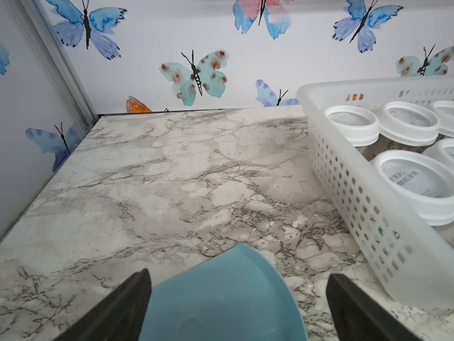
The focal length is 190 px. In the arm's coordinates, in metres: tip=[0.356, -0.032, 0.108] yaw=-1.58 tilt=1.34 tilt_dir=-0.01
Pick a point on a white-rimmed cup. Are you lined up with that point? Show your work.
White-rimmed cup: pixel (428, 185)
Going straight down, the gripper lands at: (238, 334)
Gap right in the picture ≈ 0.154 m
Gap up in the picture ≈ 0.071 m
Picture right, in the arm's axes = (cos(yaw), sin(yaw)) = (cos(-1.58), sin(-1.58)) = (-0.009, -1.000)
Picture up, in the arm's axes = (-sin(yaw), cos(yaw)) = (1.000, -0.009)
Move = gap right × picture right + gap up × picture up = 0.154 × (-0.009, -1.000) + 0.071 × (1.000, -0.009) = (0.070, -0.155) m
Goal = tip + move = (0.356, -0.032) + (0.070, -0.155) = (0.426, -0.187) m
Length of the move = √(0.070² + (-0.155)²) = 0.170 m
Lined up (within 0.02 m)? 0.170 ≥ 0.02, so no
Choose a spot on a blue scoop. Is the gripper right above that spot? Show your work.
Blue scoop: pixel (227, 300)
Going straight down, the gripper lands at: (238, 334)
Gap right in the picture ≈ -0.009 m
Gap up in the picture ≈ 0.023 m
Picture right, in the arm's axes = (cos(yaw), sin(yaw)) = (cos(-1.58), sin(-1.58)) = (-0.009, -1.000)
Picture up, in the arm's axes = (-sin(yaw), cos(yaw)) = (1.000, -0.009)
Move = gap right × picture right + gap up × picture up = -0.009 × (-0.009, -1.000) + 0.023 × (1.000, -0.009) = (0.023, 0.009) m
Goal = tip + move = (0.356, -0.032) + (0.023, 0.009) = (0.379, -0.023) m
Length of the move = √(0.023² + 0.009²) = 0.025 m
Lined up (within 0.02 m)? 0.025 ≥ 0.02, so no
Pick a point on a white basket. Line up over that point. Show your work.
White basket: pixel (405, 262)
Going straight down, the gripper lands at: (238, 334)
Gap right in the picture ≈ 0.115 m
Gap up in the picture ≈ 0.023 m
Picture right, in the arm's axes = (cos(yaw), sin(yaw)) = (cos(-1.58), sin(-1.58)) = (-0.009, -1.000)
Picture up, in the arm's axes = (-sin(yaw), cos(yaw)) = (1.000, -0.009)
Move = gap right × picture right + gap up × picture up = 0.115 × (-0.009, -1.000) + 0.023 × (1.000, -0.009) = (0.022, -0.115) m
Goal = tip + move = (0.356, -0.032) + (0.022, -0.115) = (0.378, -0.147) m
Length of the move = √(0.022² + (-0.115)²) = 0.117 m
Lined up to begin with (within 0.02 m)? 0.117 ≥ 0.02, so no
